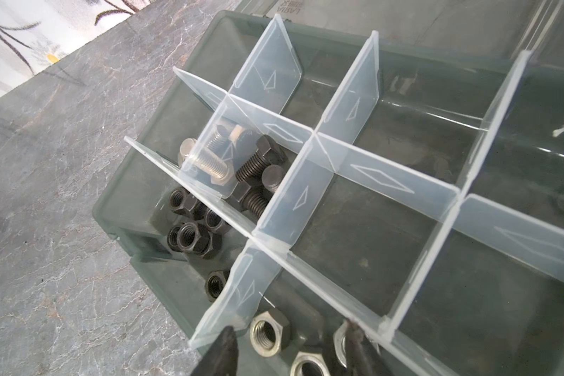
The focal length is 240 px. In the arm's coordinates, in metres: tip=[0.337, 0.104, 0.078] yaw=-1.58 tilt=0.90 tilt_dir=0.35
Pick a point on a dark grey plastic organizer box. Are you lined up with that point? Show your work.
Dark grey plastic organizer box: pixel (432, 147)
Where the gripper would land if it went straight down: (328, 323)
Gap right in the picture ~ 0.076 m
Gap up in the picture ~ 0.100 m
Picture right, in the arm's axes = (cos(yaw), sin(yaw)) = (cos(-1.58), sin(-1.58)) = (-0.009, -1.000)
Picture up, in the arm's axes = (-sin(yaw), cos(yaw)) = (1.000, -0.009)
Move = gap right * picture right + gap up * picture up = 0.076 * (-0.009, -1.000) + 0.100 * (1.000, -0.009) = (0.099, -0.077) m
Goal = tip + move = (0.337, 0.104) + (0.099, -0.077) = (0.436, 0.027) m
Distance to move = sqrt(0.099**2 + (-0.077)**2) = 0.125 m
Lined up (within 0.02 m)? 0.125 >= 0.02, so no
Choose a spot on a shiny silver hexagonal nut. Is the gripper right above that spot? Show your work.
Shiny silver hexagonal nut: pixel (270, 325)
Where the gripper would land if it went straight down: (328, 323)
Gap right in the picture ~ -0.037 m
Gap up in the picture ~ -0.002 m
Picture right, in the arm's axes = (cos(yaw), sin(yaw)) = (cos(-1.58), sin(-1.58)) = (-0.009, -1.000)
Picture up, in the arm's axes = (-sin(yaw), cos(yaw)) = (1.000, -0.009)
Move = gap right * picture right + gap up * picture up = -0.037 * (-0.009, -1.000) + (-0.002) * (1.000, -0.009) = (-0.002, 0.037) m
Goal = tip + move = (0.337, 0.104) + (-0.002, 0.037) = (0.335, 0.141) m
Distance to move = sqrt((-0.002)**2 + 0.037**2) = 0.037 m
Lined up (within 0.02 m)? 0.037 >= 0.02, so no
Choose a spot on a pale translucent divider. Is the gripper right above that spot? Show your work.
Pale translucent divider: pixel (270, 74)
Where the gripper would land if it went straight down: (328, 323)
Gap right in the picture ~ -0.025 m
Gap up in the picture ~ 0.164 m
Picture right, in the arm's axes = (cos(yaw), sin(yaw)) = (cos(-1.58), sin(-1.58)) = (-0.009, -1.000)
Picture up, in the arm's axes = (-sin(yaw), cos(yaw)) = (1.000, -0.009)
Move = gap right * picture right + gap up * picture up = -0.025 * (-0.009, -1.000) + 0.164 * (1.000, -0.009) = (0.164, 0.024) m
Goal = tip + move = (0.337, 0.104) + (0.164, 0.024) = (0.501, 0.128) m
Distance to move = sqrt(0.164**2 + 0.024**2) = 0.166 m
Lined up (within 0.02 m)? 0.166 >= 0.02, so no
